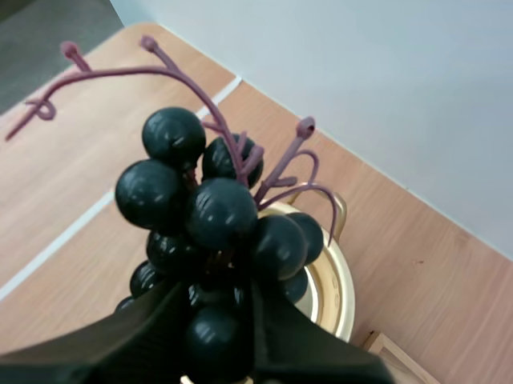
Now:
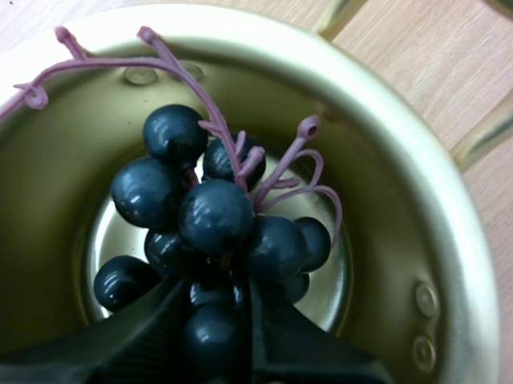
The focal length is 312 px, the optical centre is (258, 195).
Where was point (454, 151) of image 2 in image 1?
[355, 237]
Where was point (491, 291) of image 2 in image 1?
[345, 269]
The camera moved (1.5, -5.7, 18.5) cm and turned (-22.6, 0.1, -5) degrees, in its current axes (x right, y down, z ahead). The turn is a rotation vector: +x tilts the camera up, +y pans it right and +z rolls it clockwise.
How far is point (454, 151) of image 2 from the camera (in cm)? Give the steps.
Match in image 1: (355, 237)
Lens distortion: small
With the camera's turn undone = (355, 237) rotated by (22.6, -0.1, 5) degrees = (358, 121)
Shift in x = 358 - 454 = -96 px
Pixels from centre = 358 - 258 = 100 px
Depth = (focal length * move right - pixels from centre * move ahead) / shift = (312 * 1.5 - 100 * 18.5) / (-96) = (468 - 1850) / (-96) = -1382 / (-96) = 14.4 cm
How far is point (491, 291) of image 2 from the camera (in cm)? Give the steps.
Match in image 1: (345, 269)
Lens distortion: small
With the camera's turn undone = (345, 269) rotated by (22.6, -0.1, 5) degrees = (342, 151)
Shift in x = 342 - 491 = -149 px
Pixels from centre = 342 - 258 = 84 px
Depth = (focal length * move right - pixels from centre * move ahead) / shift = (312 * 1.5 - 84 * 18.5) / (-149) = (468 - 1554) / (-149) = -1086 / (-149) = 7.3 cm
